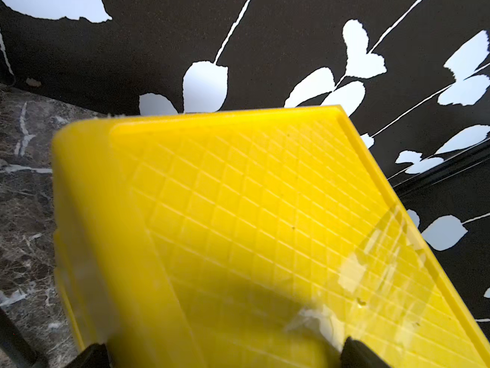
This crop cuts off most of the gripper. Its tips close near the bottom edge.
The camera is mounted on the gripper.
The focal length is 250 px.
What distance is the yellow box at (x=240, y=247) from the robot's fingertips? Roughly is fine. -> 0.04 m
